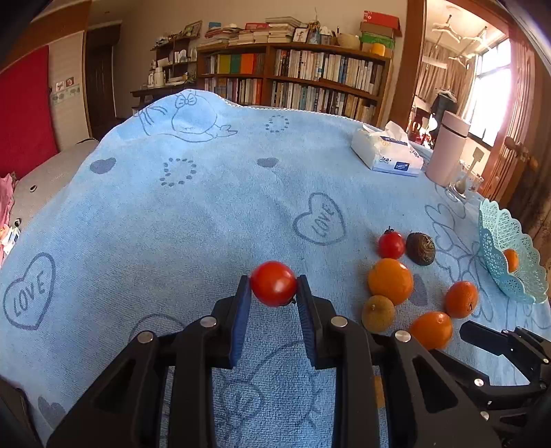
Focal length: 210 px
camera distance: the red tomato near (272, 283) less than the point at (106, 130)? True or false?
true
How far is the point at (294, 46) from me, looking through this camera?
approximately 39.4 inches
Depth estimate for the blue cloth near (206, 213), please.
approximately 8.1 inches
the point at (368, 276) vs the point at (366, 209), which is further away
the point at (366, 209)
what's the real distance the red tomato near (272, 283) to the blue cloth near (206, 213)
approximately 4.9 inches
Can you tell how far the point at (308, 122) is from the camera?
approximately 16.4 inches
